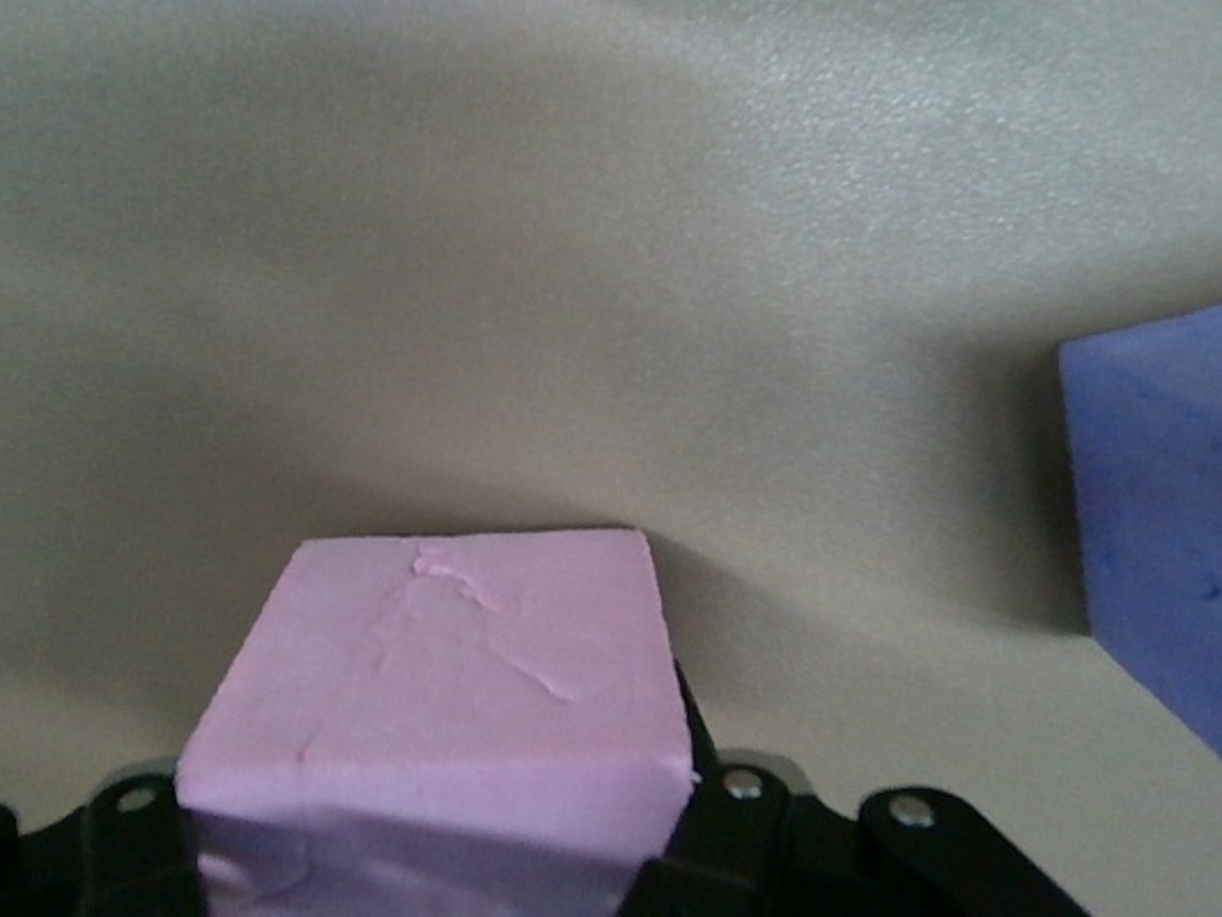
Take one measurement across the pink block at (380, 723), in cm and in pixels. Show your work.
Real size: about 6.2 cm
Edges: (200, 723), (685, 723)
Apparent size = 685 - 200 = 485 px
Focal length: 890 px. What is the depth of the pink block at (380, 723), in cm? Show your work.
Depth = focal length * real size / apparent size = 890 * 6.2 / 485 = 11.4 cm
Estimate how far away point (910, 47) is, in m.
0.14
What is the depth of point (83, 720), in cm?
17.8
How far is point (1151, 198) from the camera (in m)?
0.14
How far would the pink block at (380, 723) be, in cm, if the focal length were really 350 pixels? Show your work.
Depth = focal length * real size / apparent size = 350 * 6.2 / 485 = 4.5 cm
